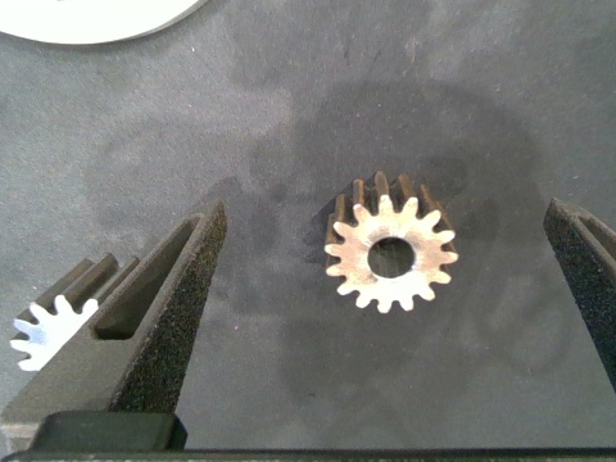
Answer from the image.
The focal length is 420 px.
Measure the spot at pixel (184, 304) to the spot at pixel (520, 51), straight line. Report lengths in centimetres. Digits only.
12.2

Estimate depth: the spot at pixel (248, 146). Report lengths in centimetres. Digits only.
14.6

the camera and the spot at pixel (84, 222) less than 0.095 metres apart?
Nope.

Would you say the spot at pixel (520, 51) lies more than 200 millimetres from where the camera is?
Nope.

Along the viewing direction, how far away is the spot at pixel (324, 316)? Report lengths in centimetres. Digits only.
17.2

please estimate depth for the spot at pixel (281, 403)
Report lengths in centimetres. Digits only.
19.5

